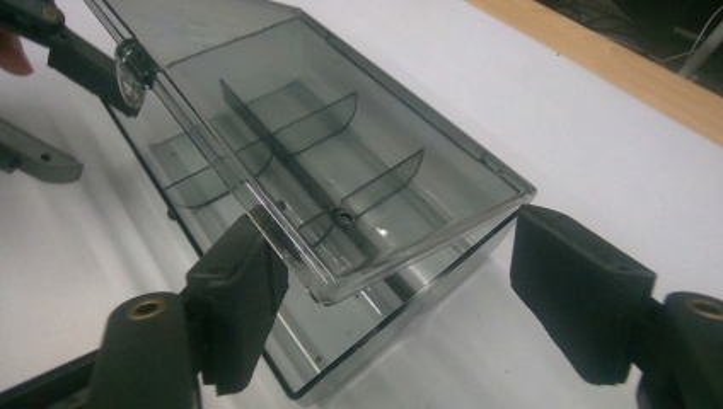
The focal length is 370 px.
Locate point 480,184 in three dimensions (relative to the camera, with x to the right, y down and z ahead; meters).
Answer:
(0.057, -0.009, 0.179)

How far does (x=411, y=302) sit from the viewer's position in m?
0.13

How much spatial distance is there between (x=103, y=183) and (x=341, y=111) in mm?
143

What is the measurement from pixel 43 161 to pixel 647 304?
20.0 centimetres

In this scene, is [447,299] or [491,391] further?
[447,299]

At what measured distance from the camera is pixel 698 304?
0.07m

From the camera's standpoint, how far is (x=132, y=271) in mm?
180

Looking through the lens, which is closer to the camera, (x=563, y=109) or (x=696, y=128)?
(x=563, y=109)

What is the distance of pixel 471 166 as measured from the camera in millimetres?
176

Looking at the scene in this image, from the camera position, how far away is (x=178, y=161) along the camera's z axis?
0.22 m

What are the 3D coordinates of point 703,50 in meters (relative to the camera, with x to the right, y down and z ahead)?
(1.125, -0.506, 1.214)

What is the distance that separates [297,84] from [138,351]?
23.6 centimetres

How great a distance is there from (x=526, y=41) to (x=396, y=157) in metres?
0.18

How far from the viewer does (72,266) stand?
17.9 cm

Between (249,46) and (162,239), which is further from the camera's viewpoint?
(249,46)

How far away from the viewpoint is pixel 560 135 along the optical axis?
251mm

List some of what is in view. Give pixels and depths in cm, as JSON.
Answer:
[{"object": "lid", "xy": [341, 171], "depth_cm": 22.1}]

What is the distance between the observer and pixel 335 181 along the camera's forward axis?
8.51 inches
